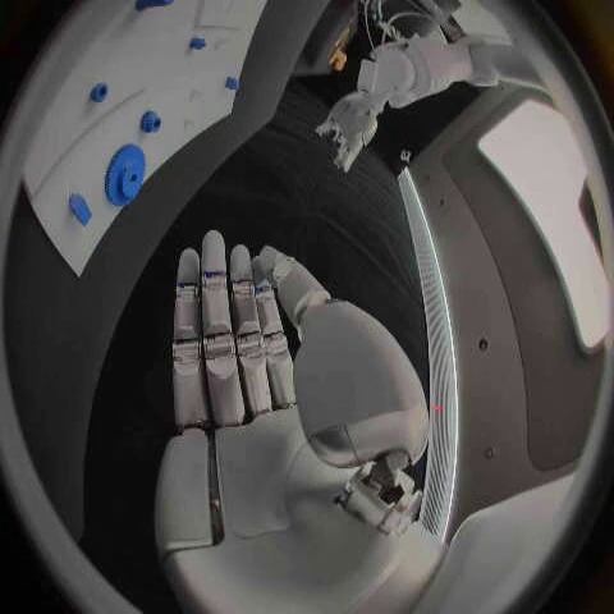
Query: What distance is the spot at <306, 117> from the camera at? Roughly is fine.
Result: around 1.46m
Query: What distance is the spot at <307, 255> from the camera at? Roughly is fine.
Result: around 0.86m
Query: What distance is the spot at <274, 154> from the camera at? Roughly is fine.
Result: around 1.00m
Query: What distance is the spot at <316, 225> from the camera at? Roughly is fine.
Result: around 0.97m
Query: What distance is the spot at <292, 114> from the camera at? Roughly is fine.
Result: around 1.34m
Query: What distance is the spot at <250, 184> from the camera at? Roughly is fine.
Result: around 0.82m
